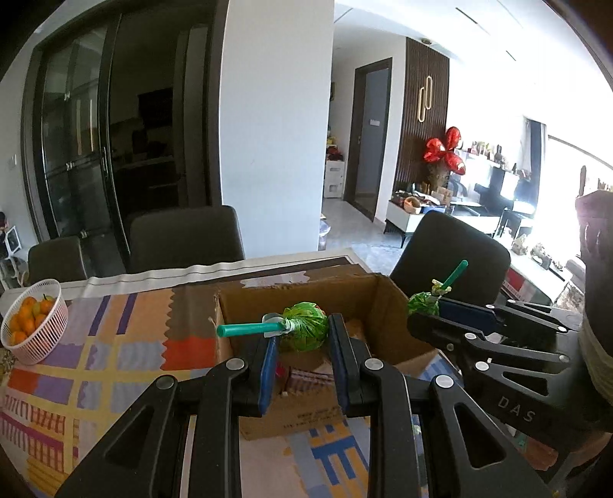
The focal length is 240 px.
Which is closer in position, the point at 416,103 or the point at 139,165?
the point at 416,103

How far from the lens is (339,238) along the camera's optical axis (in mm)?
2446

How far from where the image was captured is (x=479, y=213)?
2.537m

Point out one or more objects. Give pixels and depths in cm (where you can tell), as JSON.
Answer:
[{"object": "patterned tabletop", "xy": [96, 345]}, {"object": "open cardboard box", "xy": [307, 291], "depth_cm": 30.6}]

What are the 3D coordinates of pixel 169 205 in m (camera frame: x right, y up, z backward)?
(-1.879, 0.772, -2.850)

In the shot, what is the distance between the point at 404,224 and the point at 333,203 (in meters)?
1.392

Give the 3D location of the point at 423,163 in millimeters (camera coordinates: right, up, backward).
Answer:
(1368, 1107, -2264)

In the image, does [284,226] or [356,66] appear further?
[356,66]

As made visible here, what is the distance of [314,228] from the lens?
4.989ft

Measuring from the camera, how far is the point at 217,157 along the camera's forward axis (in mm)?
1103

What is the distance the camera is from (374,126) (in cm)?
286.5

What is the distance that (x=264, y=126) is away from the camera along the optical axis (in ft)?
3.585

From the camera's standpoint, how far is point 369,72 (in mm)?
2372

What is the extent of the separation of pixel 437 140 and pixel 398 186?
72.0 cm

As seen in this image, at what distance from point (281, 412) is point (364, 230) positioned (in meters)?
2.642

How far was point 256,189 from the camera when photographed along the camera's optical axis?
126.9cm

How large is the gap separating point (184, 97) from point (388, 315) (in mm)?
1524

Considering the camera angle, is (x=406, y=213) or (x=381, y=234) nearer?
(x=406, y=213)
